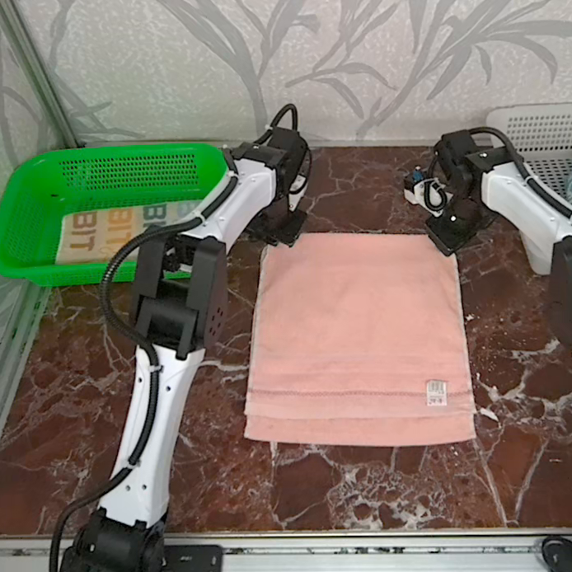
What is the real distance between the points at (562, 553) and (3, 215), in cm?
97.2
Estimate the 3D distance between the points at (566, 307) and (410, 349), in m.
0.342
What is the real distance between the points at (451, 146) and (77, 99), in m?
0.741
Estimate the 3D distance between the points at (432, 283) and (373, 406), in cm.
23.9
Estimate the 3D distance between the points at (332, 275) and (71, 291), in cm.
44.4
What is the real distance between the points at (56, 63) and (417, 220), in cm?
72.8
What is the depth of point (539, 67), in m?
1.149
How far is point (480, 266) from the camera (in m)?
1.059
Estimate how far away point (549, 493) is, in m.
0.828
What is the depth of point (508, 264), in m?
1.063
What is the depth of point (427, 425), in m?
0.875
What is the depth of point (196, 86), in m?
1.173
